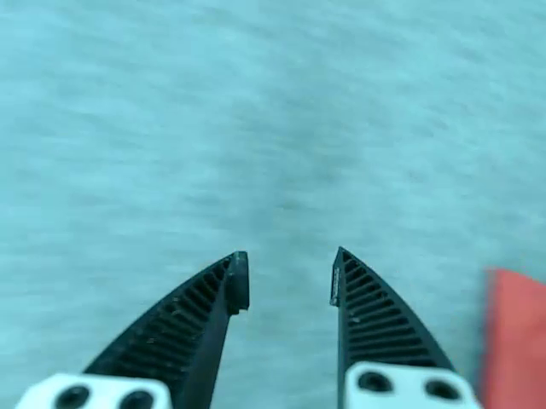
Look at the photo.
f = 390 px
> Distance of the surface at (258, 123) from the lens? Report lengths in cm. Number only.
26.4
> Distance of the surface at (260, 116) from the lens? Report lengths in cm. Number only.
26.5
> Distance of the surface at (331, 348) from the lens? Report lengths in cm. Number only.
25.1
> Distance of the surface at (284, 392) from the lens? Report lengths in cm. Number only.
24.0
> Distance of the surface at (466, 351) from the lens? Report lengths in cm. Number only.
27.3
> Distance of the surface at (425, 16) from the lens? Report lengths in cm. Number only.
31.4
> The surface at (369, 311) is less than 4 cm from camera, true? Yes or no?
no
